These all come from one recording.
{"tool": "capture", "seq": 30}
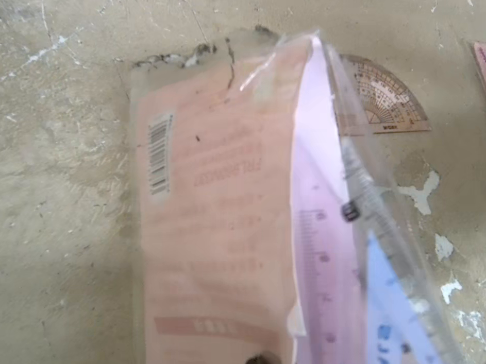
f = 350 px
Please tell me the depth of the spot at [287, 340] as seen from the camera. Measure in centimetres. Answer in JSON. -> {"value_cm": 8.4}
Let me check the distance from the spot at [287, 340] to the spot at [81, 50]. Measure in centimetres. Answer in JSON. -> {"value_cm": 16.3}
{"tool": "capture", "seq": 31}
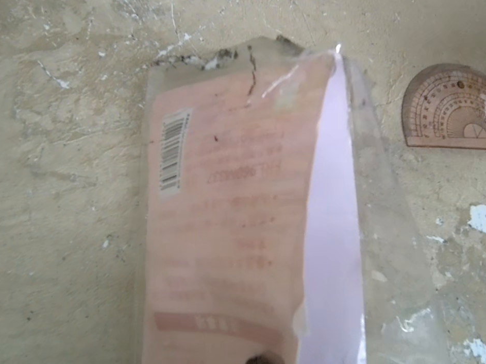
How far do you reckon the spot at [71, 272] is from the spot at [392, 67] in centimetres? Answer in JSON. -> {"value_cm": 19.5}
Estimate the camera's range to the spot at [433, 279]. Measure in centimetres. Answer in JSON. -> {"value_cm": 16.0}
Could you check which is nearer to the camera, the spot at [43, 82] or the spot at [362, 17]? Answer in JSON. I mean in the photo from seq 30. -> {"value": "spot at [43, 82]"}
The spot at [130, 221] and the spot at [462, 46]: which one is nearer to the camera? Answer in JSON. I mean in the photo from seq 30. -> {"value": "spot at [130, 221]"}
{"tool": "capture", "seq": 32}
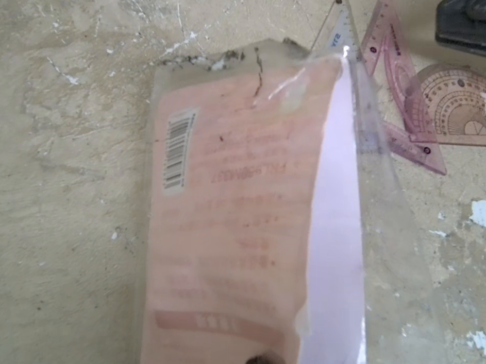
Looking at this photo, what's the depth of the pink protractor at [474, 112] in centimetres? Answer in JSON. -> {"value_cm": 20.3}
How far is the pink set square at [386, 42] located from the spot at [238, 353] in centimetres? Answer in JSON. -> {"value_cm": 19.6}
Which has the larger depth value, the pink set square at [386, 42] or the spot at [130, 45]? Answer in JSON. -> {"value": "pink set square at [386, 42]"}
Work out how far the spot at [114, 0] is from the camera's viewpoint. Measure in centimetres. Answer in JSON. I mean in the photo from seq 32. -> {"value_cm": 18.9}
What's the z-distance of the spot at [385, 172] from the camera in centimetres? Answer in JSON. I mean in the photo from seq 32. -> {"value_cm": 17.8}
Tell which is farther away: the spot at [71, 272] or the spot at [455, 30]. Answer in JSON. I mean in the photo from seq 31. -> {"value": "spot at [455, 30]"}
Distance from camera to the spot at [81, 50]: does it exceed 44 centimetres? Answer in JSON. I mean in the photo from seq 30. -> {"value": false}
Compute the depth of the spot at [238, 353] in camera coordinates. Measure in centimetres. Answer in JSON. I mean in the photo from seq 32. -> {"value_cm": 9.3}
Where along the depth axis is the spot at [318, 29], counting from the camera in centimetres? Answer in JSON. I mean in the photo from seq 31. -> {"value_cm": 20.4}
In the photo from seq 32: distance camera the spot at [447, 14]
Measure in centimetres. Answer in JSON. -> {"value_cm": 16.0}
